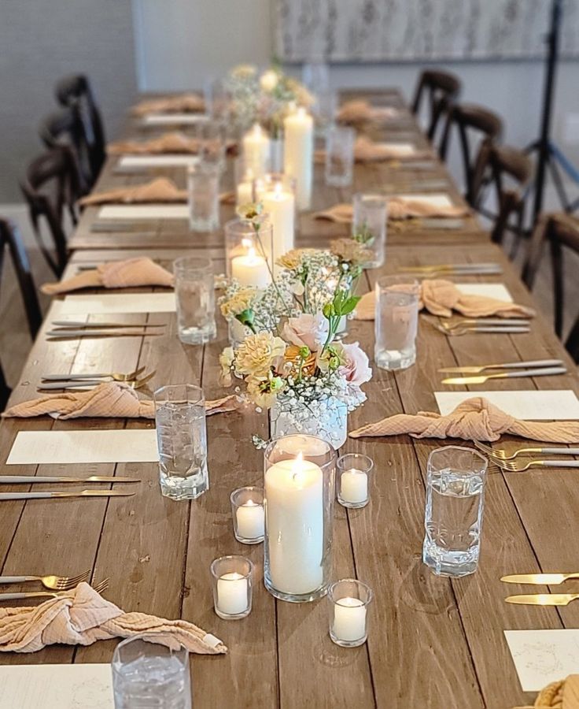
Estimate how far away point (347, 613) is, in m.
1.200
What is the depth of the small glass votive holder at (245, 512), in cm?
139.4
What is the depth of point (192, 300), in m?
2.018
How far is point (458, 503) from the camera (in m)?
1.348
